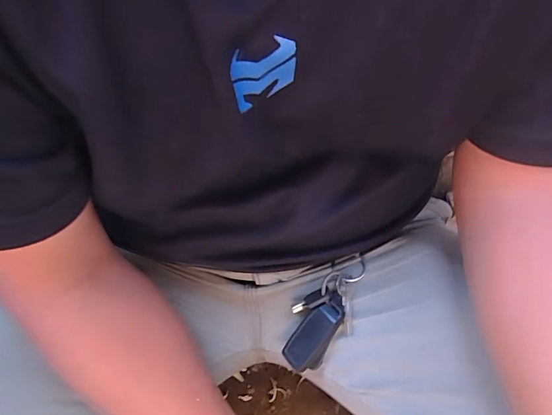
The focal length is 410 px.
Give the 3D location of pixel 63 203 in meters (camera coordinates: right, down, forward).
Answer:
(-0.120, -0.002, 0.230)

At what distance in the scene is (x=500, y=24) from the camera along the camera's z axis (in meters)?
0.201

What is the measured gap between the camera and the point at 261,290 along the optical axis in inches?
14.24

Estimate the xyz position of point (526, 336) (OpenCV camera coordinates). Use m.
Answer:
(0.152, 0.078, 0.247)

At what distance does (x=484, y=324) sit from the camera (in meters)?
0.274

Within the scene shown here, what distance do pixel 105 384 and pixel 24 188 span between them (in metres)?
0.152

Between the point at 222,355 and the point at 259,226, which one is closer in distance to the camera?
the point at 259,226

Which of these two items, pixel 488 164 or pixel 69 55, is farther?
pixel 488 164

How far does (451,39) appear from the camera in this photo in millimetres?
208

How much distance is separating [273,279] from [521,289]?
188mm

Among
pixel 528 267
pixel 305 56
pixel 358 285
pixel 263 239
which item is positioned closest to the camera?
pixel 305 56

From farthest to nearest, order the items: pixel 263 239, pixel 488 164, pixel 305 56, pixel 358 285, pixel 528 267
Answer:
pixel 358 285, pixel 263 239, pixel 488 164, pixel 528 267, pixel 305 56

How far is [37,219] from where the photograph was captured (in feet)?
0.721

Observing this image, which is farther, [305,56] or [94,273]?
[94,273]

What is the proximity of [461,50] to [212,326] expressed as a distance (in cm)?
31.0

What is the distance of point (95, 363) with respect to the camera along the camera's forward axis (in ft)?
0.888

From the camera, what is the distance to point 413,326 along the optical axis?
0.333 m

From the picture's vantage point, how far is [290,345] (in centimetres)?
36.2

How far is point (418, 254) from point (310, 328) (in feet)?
0.384

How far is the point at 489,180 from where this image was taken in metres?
0.283

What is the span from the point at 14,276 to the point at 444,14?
269 millimetres

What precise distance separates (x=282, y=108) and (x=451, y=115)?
0.109 m

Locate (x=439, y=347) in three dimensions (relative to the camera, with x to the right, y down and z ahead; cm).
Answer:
(12.5, 10.7, 31.2)
